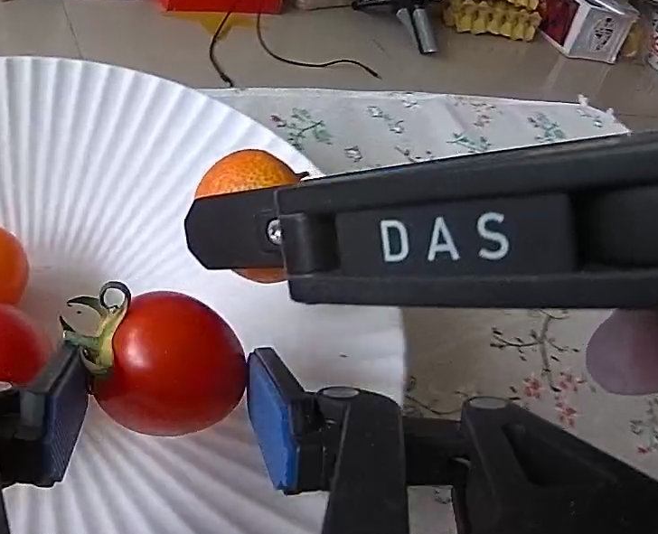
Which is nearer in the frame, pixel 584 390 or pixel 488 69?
pixel 584 390

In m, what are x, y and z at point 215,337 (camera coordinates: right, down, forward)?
(-0.024, 0.015, 0.142)

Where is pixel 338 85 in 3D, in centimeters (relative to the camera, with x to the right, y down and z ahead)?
(2.1, -28.9, 106.2)

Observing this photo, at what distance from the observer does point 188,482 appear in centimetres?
15.9

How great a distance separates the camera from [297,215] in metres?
0.10

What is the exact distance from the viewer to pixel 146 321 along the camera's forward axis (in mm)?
136

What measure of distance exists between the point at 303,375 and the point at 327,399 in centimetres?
7.7

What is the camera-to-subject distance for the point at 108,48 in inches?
36.50

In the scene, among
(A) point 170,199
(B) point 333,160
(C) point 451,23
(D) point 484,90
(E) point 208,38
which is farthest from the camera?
(C) point 451,23

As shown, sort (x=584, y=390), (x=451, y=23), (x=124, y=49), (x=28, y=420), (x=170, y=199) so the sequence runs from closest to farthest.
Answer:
(x=28, y=420) → (x=170, y=199) → (x=584, y=390) → (x=124, y=49) → (x=451, y=23)

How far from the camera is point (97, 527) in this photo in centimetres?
14.1

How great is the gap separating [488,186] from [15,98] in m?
0.20

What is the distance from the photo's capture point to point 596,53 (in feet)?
5.31

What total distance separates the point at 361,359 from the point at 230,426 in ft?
0.13

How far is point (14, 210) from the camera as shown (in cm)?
20.8

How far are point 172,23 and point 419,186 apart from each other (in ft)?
3.48

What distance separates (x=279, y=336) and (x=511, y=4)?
144.2 centimetres

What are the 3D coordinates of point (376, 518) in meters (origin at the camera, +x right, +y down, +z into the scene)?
(0.006, 0.028, 0.072)

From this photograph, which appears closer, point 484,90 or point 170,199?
point 170,199

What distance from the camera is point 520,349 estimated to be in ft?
0.89

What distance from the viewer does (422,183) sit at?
3.34 inches

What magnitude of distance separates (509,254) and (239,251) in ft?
0.24

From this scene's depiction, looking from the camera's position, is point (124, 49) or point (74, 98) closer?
point (74, 98)
